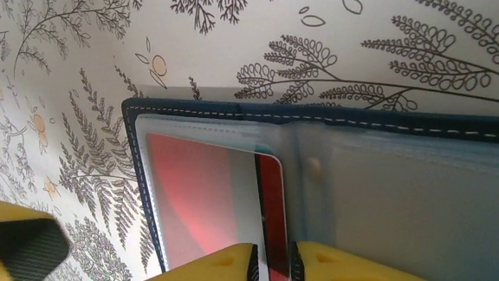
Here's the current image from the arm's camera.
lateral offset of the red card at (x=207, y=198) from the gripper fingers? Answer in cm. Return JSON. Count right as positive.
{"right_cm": -2}
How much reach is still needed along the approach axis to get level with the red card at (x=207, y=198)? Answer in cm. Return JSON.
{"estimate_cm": 2}
